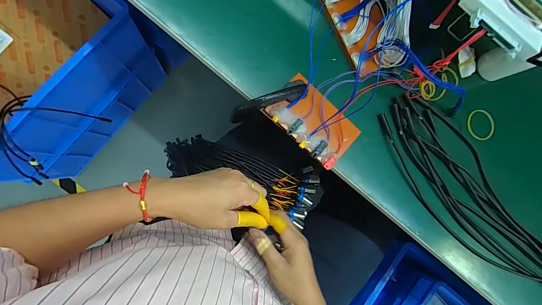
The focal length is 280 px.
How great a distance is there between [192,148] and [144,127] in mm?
692

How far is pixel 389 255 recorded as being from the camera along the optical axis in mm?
668

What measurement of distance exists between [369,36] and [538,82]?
0.530 m

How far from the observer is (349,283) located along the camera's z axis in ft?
1.677

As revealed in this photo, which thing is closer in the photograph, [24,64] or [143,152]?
[24,64]

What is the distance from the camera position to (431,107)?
0.400 m

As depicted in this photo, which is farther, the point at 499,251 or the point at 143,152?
the point at 143,152

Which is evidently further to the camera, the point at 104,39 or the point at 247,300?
the point at 104,39

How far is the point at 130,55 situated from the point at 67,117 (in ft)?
0.765

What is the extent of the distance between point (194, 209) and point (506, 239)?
17.49 inches

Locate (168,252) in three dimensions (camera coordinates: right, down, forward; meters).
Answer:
(-0.101, 0.098, 0.273)

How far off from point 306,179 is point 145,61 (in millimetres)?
655

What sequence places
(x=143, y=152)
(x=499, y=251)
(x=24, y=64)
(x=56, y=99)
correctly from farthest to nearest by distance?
(x=143, y=152) > (x=24, y=64) > (x=56, y=99) > (x=499, y=251)

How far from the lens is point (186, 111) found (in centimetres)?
109.6

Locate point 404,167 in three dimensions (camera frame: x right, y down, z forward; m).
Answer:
(0.187, 0.021, 0.389)

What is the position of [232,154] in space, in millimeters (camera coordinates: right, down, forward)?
(-68, 4, 488)

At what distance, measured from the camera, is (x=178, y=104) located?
3.550 feet

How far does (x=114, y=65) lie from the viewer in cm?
75.1

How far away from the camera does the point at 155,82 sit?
1.019m

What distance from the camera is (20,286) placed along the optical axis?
22.2cm

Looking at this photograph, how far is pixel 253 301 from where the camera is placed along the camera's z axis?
0.272m

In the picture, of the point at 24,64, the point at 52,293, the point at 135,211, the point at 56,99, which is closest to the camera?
the point at 52,293
